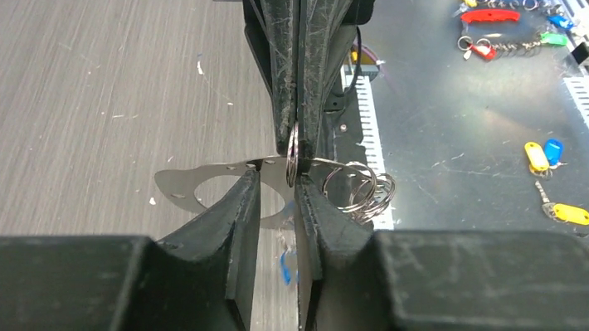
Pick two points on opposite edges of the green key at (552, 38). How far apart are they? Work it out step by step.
Actual size ~ 4.8 cm
Endpoints: (541, 37), (568, 41)
Size in the image = sqrt((568 - 541)**2 + (41 - 37)**2) = 27 px
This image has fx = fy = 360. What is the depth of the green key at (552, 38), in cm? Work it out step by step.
Distance = focal length * actual size / size in the image = 360 * 4.8 / 27 = 64.0 cm
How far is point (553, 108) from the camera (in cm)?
57.1
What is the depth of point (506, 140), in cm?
53.8
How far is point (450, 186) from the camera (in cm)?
49.9
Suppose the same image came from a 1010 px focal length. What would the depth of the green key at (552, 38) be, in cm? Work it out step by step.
Distance = focal length * actual size / size in the image = 1010 * 4.8 / 27 = 179.6 cm
